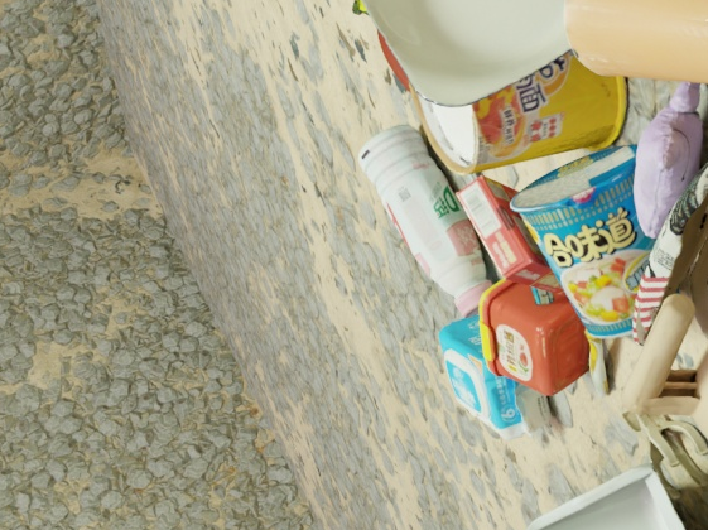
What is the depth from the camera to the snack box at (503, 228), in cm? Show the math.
Opposite edges: (479, 175), (541, 290)
Actual size parallel to the image plane ≈ 9.7 cm
Size in pixels = √((541 - 479)² + (290 - 175)²) = 131 px
Focal length ≈ 1160 px
Depth = focal length · actual size / size in pixels = 1160 · 9.7 / 131 = 85.9 cm
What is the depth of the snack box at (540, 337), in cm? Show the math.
Opposite edges: (533, 286), (534, 391)
Actual size parallel to the image plane ≈ 8.8 cm
Size in pixels = √((534 - 533)² + (391 - 286)²) = 105 px
Depth = focal length · actual size / size in pixels = 1160 · 8.8 / 105 = 97.2 cm
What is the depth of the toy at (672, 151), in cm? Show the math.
Opposite edges: (678, 85), (657, 237)
Actual size parallel to the image plane ≈ 9.4 cm
Size in pixels = √((678 - 657)² + (237 - 85)²) = 153 px
Depth = focal length · actual size / size in pixels = 1160 · 9.4 / 153 = 71.3 cm
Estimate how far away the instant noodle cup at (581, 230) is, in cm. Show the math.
Opposite edges: (537, 178), (630, 333)
Actual size parallel to the image plane ≈ 12.3 cm
Size in pixels = √((630 - 537)² + (333 - 178)²) = 181 px
Depth = focal length · actual size / size in pixels = 1160 · 12.3 / 181 = 78.8 cm
